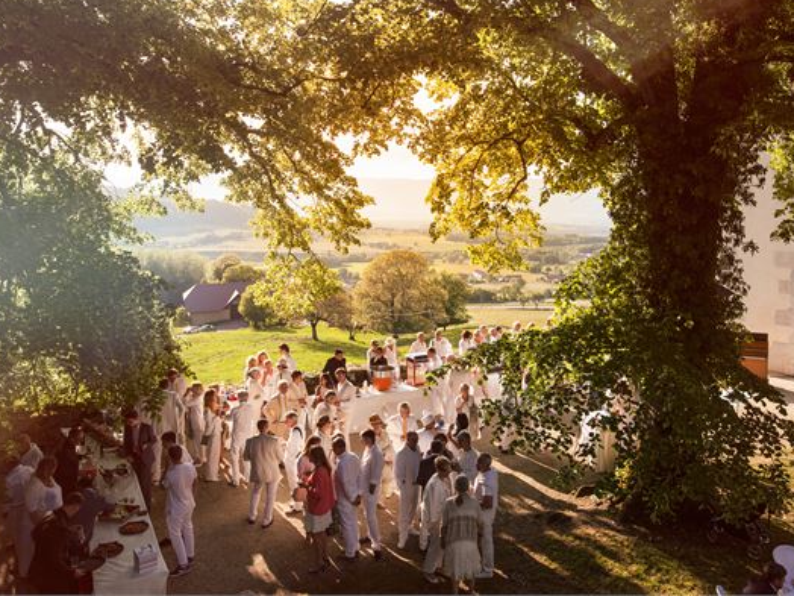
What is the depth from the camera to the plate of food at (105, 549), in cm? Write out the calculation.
Edge pixels: (91, 553), (124, 547)
True span across the view ≈ 37.9 cm
Span in pixels = sqrt((124 - 91)^2 + (553 - 547)^2) = 34 px
Focal length ≈ 690 px
Distance from the camera = focal length * true span / span in pixels = 690 * 37.9 / 34 = 769.1 cm
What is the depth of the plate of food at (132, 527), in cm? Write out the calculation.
Edge pixels: (119, 529), (149, 526)
True span across the view ≈ 37.6 cm
Span in pixels = sqrt((149 - 119)^2 + (529 - 526)^2) = 30 px
Distance from the camera = focal length * true span / span in pixels = 690 * 37.6 / 30 = 864.8 cm
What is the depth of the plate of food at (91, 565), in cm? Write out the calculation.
Edge pixels: (78, 563), (104, 563)
True span across the view ≈ 27.9 cm
Span in pixels = 104 - 78 = 26 px
Distance from the camera = focal length * true span / span in pixels = 690 * 27.9 / 26 = 740.4 cm
